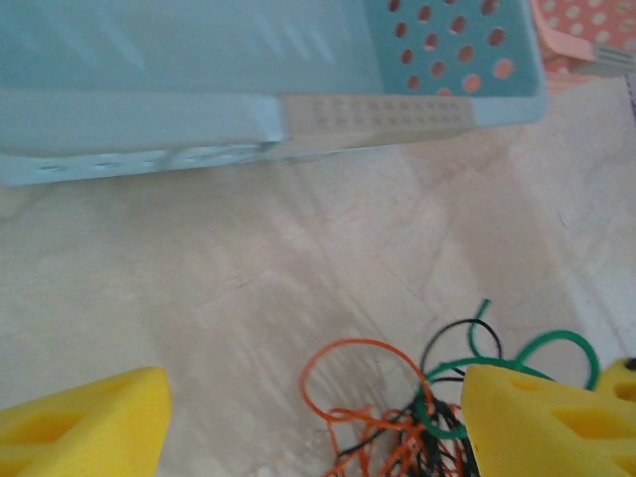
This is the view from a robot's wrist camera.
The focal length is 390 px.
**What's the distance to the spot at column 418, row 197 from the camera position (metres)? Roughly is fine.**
0.24 m.

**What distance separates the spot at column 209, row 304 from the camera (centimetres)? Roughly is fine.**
16 cm.

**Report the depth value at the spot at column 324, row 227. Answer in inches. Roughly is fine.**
8 in.

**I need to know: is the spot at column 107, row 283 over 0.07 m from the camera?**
Yes.

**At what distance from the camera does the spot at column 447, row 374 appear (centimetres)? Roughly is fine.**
23 cm.

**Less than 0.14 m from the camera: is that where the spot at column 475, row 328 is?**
No.

